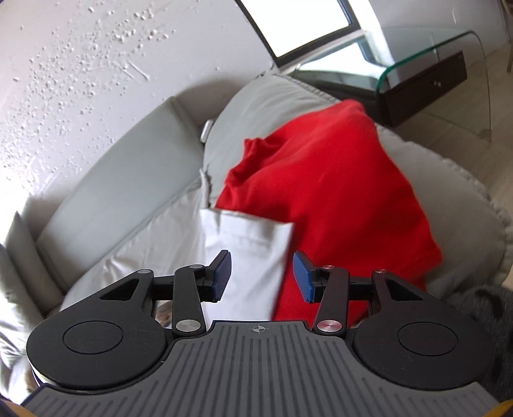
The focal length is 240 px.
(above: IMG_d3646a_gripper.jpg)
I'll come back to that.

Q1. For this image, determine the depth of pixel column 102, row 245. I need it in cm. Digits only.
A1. 68.6

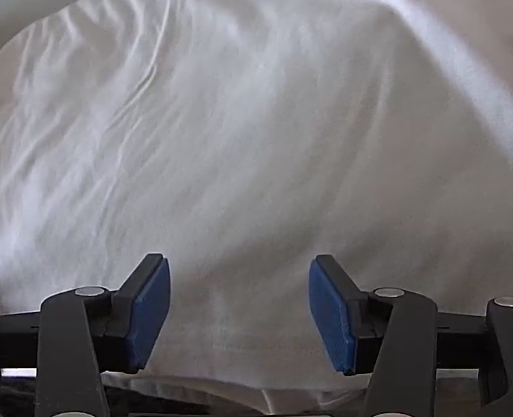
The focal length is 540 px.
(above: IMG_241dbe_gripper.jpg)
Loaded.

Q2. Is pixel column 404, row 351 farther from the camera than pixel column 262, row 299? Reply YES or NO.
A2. NO.

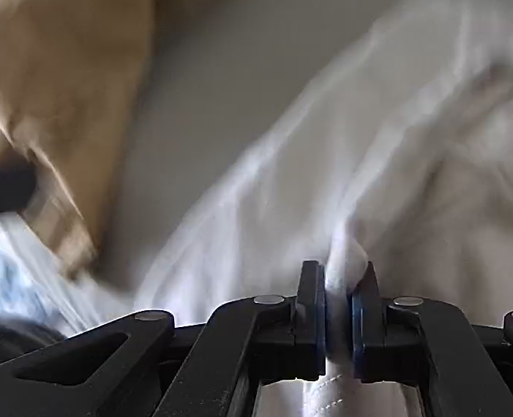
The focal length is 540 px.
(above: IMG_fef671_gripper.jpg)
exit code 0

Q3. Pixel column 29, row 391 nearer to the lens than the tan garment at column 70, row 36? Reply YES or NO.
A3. YES.

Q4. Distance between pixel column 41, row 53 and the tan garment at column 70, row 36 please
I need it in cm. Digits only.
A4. 2.2

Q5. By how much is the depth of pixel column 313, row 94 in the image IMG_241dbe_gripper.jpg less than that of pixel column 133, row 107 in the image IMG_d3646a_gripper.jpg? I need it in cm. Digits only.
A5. 44.5

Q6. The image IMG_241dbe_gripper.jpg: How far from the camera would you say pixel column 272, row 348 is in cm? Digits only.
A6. 19.1

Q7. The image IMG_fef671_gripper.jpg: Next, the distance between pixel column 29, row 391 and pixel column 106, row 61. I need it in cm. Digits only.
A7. 27.5

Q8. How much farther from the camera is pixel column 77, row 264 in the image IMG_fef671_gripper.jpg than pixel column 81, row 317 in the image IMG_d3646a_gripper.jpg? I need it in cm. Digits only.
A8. 22.3

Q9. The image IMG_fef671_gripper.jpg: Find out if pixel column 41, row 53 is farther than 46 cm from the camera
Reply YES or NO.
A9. NO.

